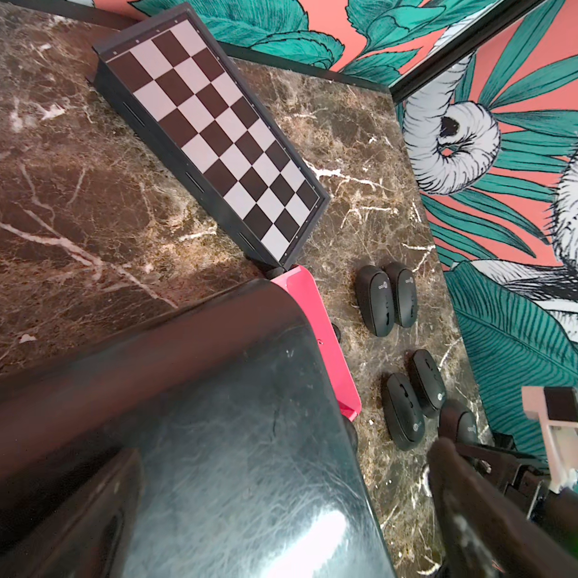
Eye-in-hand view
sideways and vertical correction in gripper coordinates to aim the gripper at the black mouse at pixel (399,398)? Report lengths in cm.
It's 15.5 cm right and 23.9 cm down.
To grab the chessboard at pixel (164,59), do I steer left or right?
Left, as far as I can tell.
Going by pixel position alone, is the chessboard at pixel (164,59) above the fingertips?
Yes.
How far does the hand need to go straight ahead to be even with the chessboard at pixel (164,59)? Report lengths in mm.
295 mm in the pointing direction.
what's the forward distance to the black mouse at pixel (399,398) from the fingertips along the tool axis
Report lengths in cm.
About 25.7 cm.
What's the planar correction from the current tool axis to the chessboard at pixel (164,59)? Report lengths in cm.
It's 11.1 cm left and 12.4 cm up in the gripper's frame.
